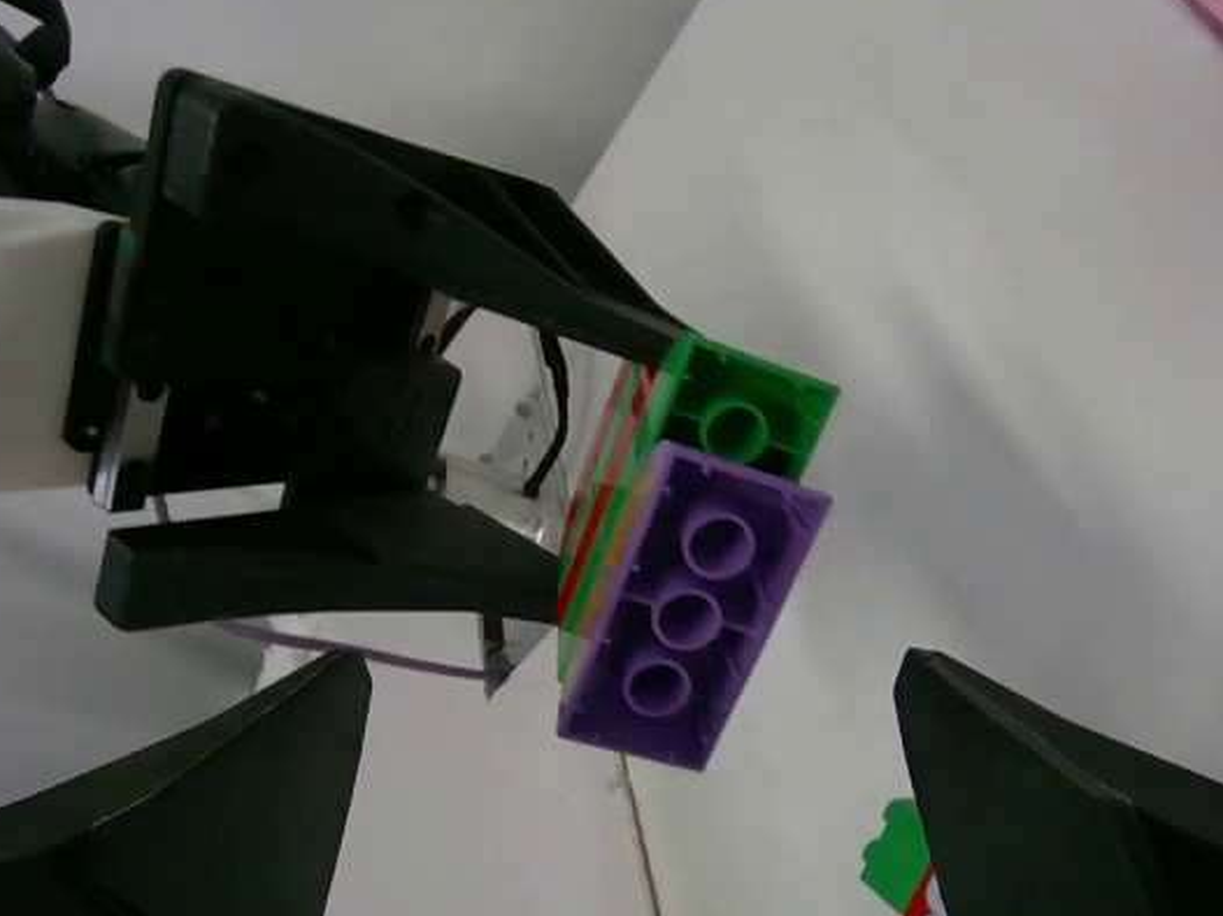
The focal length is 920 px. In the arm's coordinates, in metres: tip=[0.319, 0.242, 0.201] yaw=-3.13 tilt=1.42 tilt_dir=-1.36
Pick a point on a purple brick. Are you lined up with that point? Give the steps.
Purple brick: at (717, 549)
Going straight down, the gripper lands at: (1212, 803)
Error right in the image ≈ 0.003 m
Error up in the image ≈ 0.025 m
Image right, in the arm's axes = (cos(yaw), sin(yaw)) = (cos(-3.13), sin(-3.13)) = (-1.000, -0.012)
Image up, in the arm's axes = (-sin(yaw), cos(yaw)) = (0.012, -1.000)
Move = error right * image right + error up * image up = 0.003 * (-1.000, -0.012) + 0.025 * (0.012, -1.000) = (-0.003, -0.025) m
New position = tip + move = (0.319, 0.242) + (-0.003, -0.025) = (0.316, 0.217) m
Length of the move = sqrt((-0.003)^2 + (-0.025)^2) = 0.025 m
Lined up (within 0.02 m)? 0.025 >= 0.02, so no
